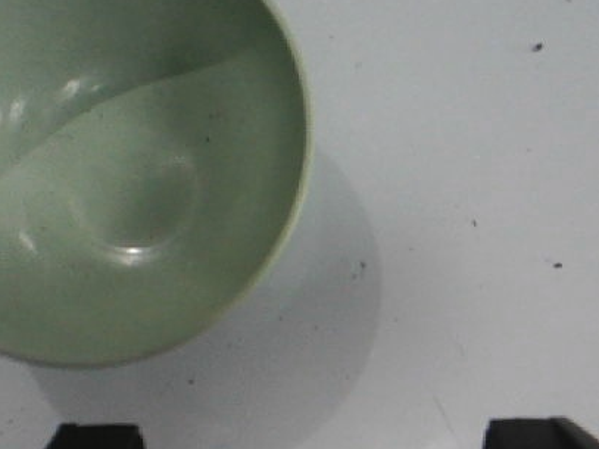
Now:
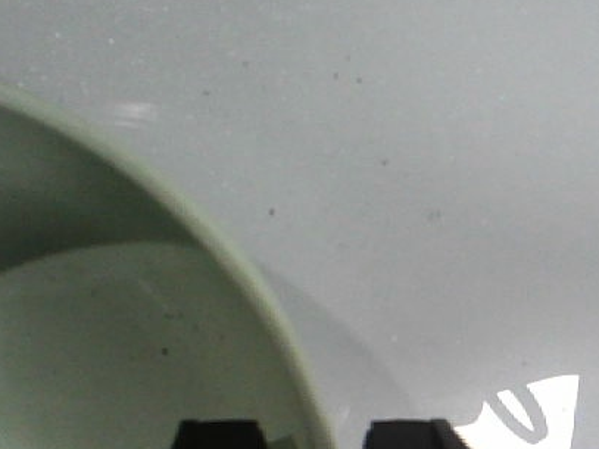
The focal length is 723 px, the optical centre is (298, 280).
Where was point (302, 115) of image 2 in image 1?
[289, 26]
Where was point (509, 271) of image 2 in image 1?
[405, 107]
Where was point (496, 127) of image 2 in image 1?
[393, 31]
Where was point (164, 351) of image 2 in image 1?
[210, 143]
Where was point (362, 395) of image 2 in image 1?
[324, 181]
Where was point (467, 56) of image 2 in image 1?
out of view
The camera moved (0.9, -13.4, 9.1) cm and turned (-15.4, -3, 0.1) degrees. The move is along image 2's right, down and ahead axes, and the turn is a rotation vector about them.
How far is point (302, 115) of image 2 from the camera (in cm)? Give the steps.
In image 1: (289, 26)
Lens distortion: small
With the camera's turn undone = (289, 26) rotated by (15.4, 3, -0.1) degrees = (328, -222)
Parallax in y = -222 - 115 = -337 px
Pixels from centre = -222 - 280 = -502 px
Depth = (focal length * move down - pixels from centre * move ahead) / parallax = (723 * (-13.4) - (-502) * 9.1) / (-337) = (-9688.2 - (-4568.2)) / (-337) = -5120 / (-337) = 15.2 cm
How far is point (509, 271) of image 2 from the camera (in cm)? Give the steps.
In image 1: (405, 107)
Lens distortion: small
With the camera's turn undone = (405, 107) rotated by (15.4, 3, -0.1) degrees = (458, -122)
Parallax in y = -122 - 271 = -393 px
Pixels from centre = -122 - 280 = -402 px
Depth = (focal length * move down - pixels from centre * move ahead) / parallax = (723 * (-13.4) - (-402) * 9.1) / (-393) = (-9688.2 - (-3658.2)) / (-393) = -6030 / (-393) = 15.3 cm
